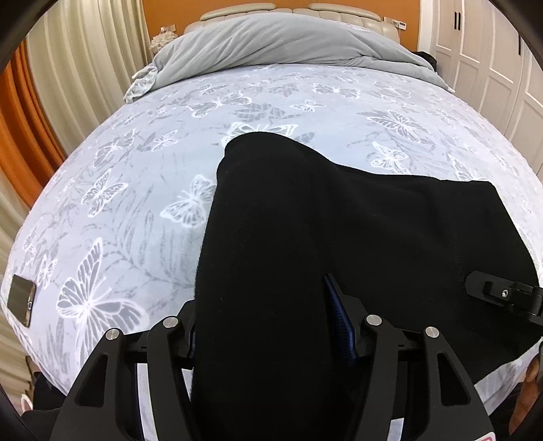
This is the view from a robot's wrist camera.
Input: distance camera the spot seen at (339, 231)
Answer in cm.
Output: 13.6cm
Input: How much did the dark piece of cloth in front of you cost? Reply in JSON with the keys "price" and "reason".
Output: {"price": null, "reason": "The photo doesn't show what the cloth cost."}
Input: what depth is the butterfly-print bed sheet seen at (142, 190) at
Answer in cm.
Output: 23.9cm
Input: depth from camera for point (412, 247)
Answer in cm.
Output: 12.6cm
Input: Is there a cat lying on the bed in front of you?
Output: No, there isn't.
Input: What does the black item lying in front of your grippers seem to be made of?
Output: Soft woven fabric
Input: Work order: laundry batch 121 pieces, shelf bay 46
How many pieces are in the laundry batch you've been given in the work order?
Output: The laundry batch has 121 pieces.
